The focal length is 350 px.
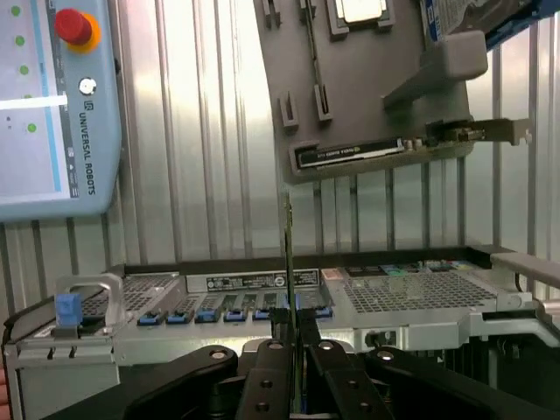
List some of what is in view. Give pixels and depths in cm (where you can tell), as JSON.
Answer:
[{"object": "metal bracket", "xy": [502, 131], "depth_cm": 26.1}, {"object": "ram", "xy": [288, 263]}, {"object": "red stop button", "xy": [73, 28], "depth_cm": 30.4}]

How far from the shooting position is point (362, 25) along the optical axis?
35.0cm

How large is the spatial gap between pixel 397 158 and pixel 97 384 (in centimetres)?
28.9

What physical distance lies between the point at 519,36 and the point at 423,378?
1.397ft

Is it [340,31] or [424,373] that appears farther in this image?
[340,31]

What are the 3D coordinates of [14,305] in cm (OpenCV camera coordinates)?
(-29.9, 10.4, 38.5)

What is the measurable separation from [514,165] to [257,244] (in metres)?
0.300

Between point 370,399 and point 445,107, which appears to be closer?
point 370,399

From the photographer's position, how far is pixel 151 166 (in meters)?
0.377

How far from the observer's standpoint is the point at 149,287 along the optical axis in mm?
335

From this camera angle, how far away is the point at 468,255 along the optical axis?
0.365 metres

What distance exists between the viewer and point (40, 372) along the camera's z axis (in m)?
0.226

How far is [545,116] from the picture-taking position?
0.374 meters

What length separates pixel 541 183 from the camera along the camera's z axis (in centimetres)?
38.1

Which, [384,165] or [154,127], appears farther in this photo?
[154,127]

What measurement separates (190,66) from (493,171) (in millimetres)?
353

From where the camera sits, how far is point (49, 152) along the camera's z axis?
0.342 meters

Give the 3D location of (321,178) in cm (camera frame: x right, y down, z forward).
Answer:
(4.6, -3.9, 37.2)
